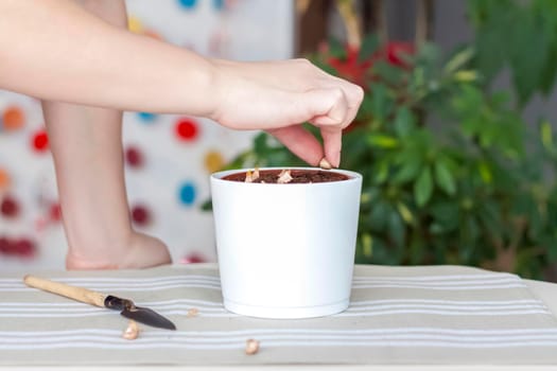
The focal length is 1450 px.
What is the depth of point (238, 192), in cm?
139.3
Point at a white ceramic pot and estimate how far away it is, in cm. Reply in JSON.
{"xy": [285, 245], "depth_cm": 139.1}
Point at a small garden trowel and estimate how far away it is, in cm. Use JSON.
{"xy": [102, 301], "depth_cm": 144.1}
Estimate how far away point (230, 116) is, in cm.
140.0
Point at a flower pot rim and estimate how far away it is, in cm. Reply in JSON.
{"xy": [324, 183], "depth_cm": 138.6}
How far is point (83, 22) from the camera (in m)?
1.367
